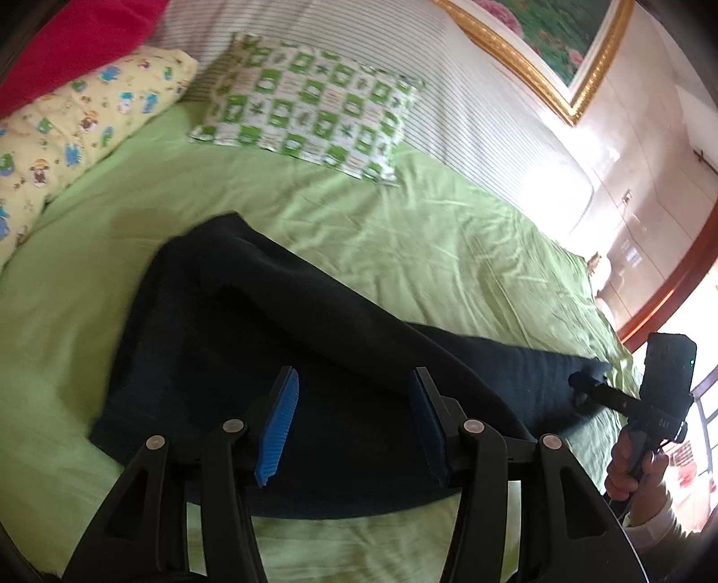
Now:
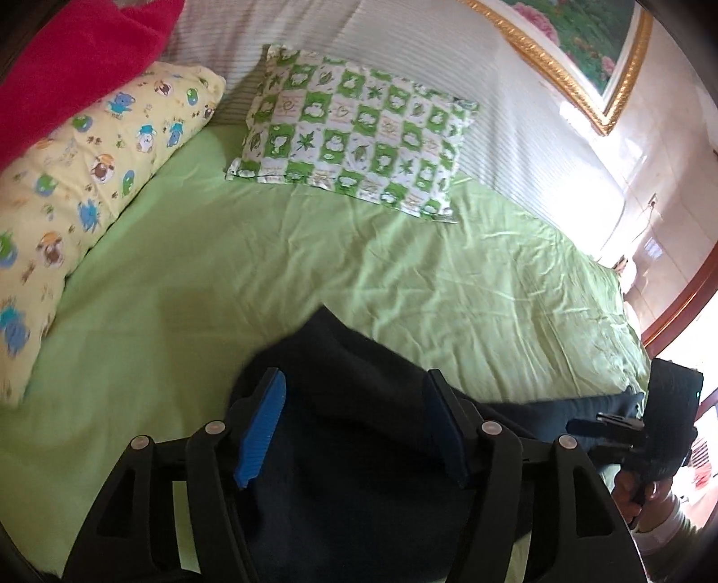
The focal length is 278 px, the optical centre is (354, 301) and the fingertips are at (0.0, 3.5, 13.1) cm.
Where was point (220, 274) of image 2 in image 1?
[164, 201]
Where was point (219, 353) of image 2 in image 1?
[146, 251]
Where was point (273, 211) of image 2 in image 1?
[221, 164]
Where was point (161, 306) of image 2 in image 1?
[113, 218]
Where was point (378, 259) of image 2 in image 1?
[308, 201]
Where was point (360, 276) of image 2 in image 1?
[286, 211]
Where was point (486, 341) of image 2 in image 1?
[414, 280]
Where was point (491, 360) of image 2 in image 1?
[418, 297]
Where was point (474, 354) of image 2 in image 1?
[398, 287]
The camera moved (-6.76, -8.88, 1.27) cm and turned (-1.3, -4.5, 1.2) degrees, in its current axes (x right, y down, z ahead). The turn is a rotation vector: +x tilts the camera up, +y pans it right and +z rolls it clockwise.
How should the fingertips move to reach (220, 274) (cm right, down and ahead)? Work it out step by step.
Match in image 1: (164, 201)
Lens distortion: too large to triangulate
Depth ~ 24.7 cm
Right of the camera ~ -13.0 cm
Down from the camera ~ -2.6 cm
From the fingertips = (right, down, depth) - fingertips = (-13.0, -2.6, 24.7) - (0.0, 3.5, 13.1) = (-13.0, -6.1, 11.6) cm
Between the fingers? no
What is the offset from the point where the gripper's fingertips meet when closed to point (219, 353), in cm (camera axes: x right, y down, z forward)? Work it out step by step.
Match in image 1: (146, 251)
Lens distortion: too large to triangulate
Depth ~ 20.5 cm
Right of the camera ~ -11.0 cm
Down from the camera ~ 4.3 cm
From the fingertips = (right, down, depth) - fingertips = (-11.0, 4.3, 20.5) - (0.0, 3.5, 13.1) = (-11.0, 0.8, 7.4) cm
Between the fingers? no
